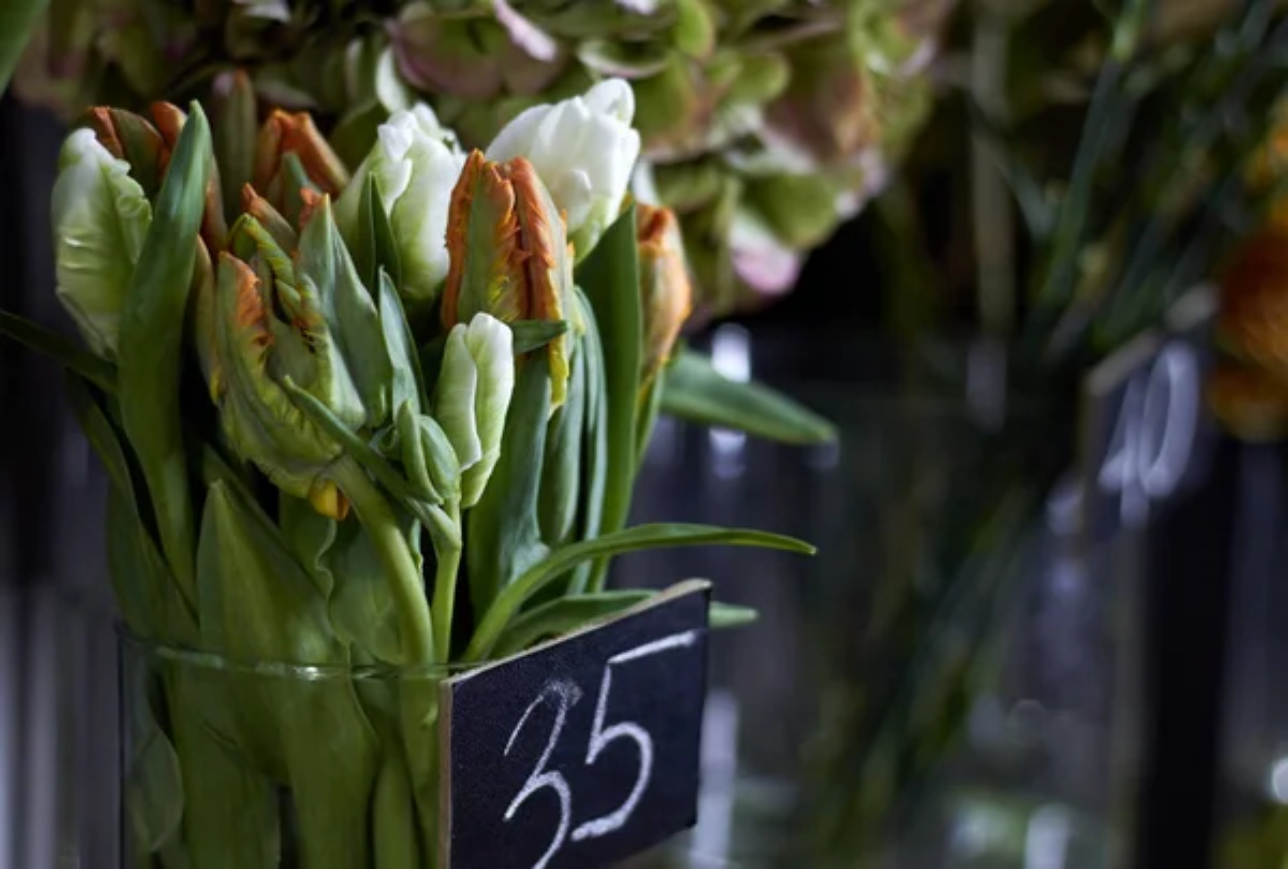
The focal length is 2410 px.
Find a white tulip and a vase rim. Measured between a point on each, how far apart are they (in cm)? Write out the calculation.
White tulip: pixel (97, 237), depth ~ 60.2 cm
Vase rim: pixel (288, 666), depth ~ 61.8 cm
Offset across the image ~ 11.8 cm
Depth offset = 61.8 - 60.2 = 1.6 cm
Total distance = sqrt(offset across the image**2 + depth offset**2) = sqrt(11.8**2 + 1.6**2) = 11.9 cm
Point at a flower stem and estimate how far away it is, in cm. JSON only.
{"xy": [391, 556], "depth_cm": 60.2}
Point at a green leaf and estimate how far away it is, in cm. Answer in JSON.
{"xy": [166, 344], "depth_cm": 60.8}
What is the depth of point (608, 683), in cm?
65.0
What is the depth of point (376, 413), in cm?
58.3
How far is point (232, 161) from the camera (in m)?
0.658
